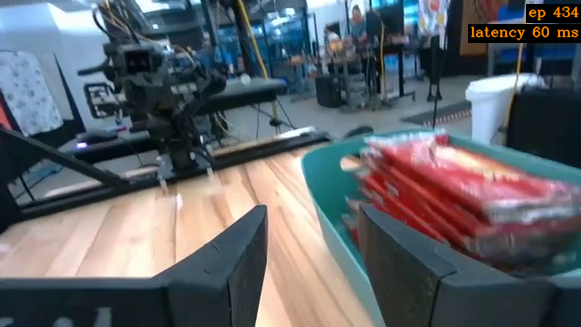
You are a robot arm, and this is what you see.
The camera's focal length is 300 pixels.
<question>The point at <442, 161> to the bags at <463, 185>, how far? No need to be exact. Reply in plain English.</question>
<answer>I get 5 cm.</answer>
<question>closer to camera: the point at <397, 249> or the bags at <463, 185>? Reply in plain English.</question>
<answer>Going with the point at <397, 249>.</answer>
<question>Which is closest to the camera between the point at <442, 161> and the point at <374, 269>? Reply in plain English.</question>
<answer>The point at <374, 269>, I think.</answer>
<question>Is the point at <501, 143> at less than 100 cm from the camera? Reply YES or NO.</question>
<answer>NO</answer>
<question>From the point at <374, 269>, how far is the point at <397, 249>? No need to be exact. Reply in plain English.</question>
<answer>2 cm or so.</answer>
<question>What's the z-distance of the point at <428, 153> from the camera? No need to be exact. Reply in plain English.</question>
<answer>About 29 cm.</answer>
